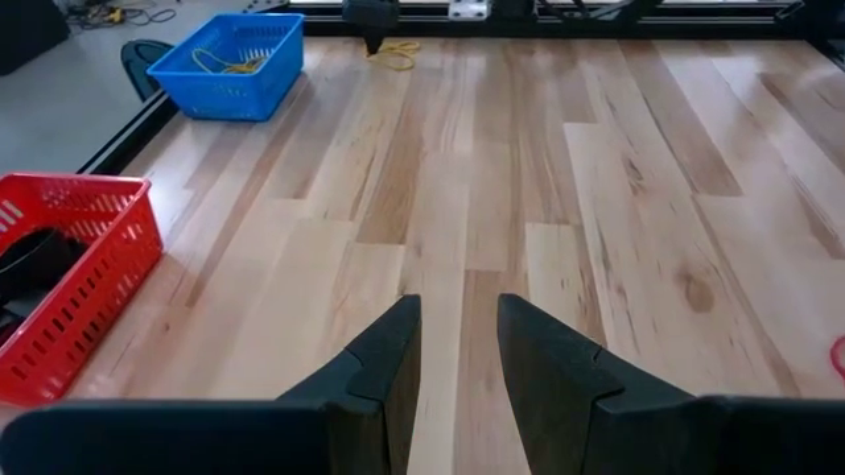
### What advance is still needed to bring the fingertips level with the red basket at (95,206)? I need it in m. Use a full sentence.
The approach-axis offset between the TCP and the red basket at (95,206) is 0.193 meters.

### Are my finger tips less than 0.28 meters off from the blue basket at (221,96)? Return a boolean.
False

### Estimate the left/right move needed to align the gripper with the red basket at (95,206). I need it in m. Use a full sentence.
Lining my fingers up with the red basket at (95,206) takes a sideways move of 0.245 meters to the left.

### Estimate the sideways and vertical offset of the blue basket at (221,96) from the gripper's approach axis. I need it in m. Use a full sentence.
The gripper should go 0.211 meters to the left and 0.046 meters up.

